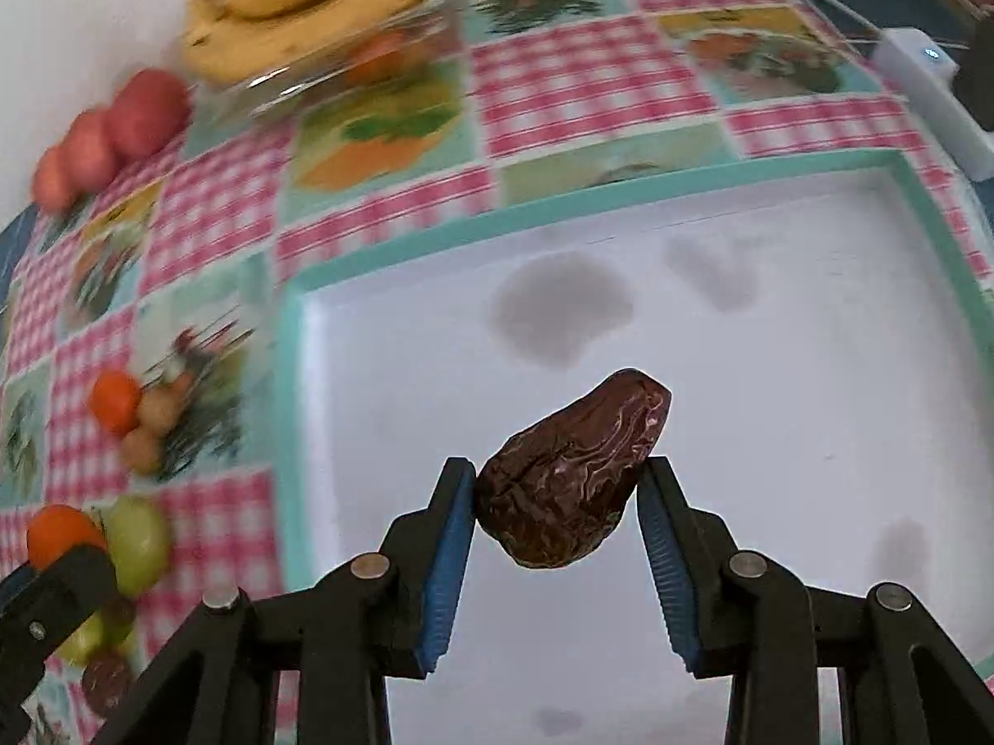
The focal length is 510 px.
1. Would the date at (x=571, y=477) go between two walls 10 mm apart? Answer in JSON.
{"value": false}
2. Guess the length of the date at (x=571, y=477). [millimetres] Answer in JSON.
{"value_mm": 53}
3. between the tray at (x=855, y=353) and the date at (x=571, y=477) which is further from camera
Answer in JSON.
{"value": "tray"}
